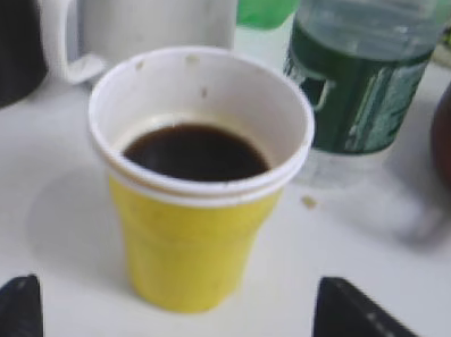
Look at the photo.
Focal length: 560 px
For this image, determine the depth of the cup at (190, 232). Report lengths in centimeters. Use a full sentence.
The cup at (190, 232) lies at roughly 17.0 cm from the camera.
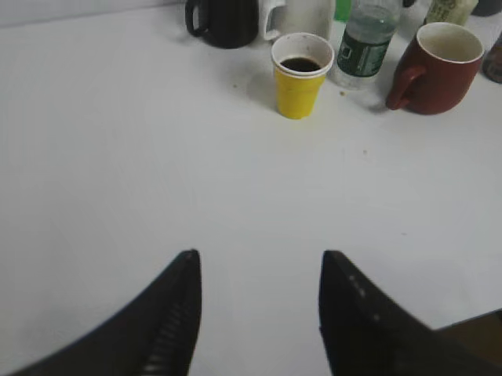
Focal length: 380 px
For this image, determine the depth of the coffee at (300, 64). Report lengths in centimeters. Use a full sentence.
The coffee at (300, 64) lies at roughly 46.9 cm from the camera.
